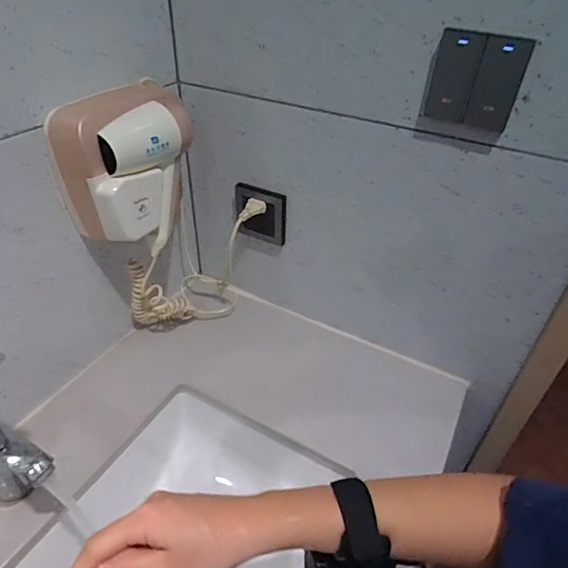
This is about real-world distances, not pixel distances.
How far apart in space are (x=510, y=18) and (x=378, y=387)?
496mm

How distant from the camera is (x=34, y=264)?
551mm

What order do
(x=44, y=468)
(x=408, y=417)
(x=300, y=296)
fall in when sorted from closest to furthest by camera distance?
(x=44, y=468)
(x=408, y=417)
(x=300, y=296)

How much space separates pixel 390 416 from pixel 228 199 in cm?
44.0

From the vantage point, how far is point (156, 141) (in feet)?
1.752

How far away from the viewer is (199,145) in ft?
2.342

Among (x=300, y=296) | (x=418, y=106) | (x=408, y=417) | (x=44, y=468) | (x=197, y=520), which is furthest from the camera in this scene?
(x=300, y=296)

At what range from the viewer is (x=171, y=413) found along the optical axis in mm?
701

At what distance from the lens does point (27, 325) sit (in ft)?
1.879

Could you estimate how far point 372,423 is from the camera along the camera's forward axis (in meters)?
0.664

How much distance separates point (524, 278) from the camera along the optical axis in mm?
574

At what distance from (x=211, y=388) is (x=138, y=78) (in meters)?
0.456

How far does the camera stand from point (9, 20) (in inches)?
16.95

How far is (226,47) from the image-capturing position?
58.9cm

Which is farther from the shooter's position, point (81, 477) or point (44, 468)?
point (81, 477)

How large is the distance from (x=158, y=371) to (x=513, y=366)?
548mm

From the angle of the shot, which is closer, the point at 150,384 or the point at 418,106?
the point at 418,106

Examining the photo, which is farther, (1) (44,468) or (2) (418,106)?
(2) (418,106)

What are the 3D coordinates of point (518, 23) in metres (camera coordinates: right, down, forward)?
(0.221, -0.245, 0.413)

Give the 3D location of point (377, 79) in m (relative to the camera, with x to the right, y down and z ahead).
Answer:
(0.110, -0.241, 0.516)

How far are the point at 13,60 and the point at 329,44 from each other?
34.5 centimetres

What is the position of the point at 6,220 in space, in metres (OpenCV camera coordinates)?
(-0.314, -0.072, 0.498)

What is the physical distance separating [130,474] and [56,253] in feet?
1.265
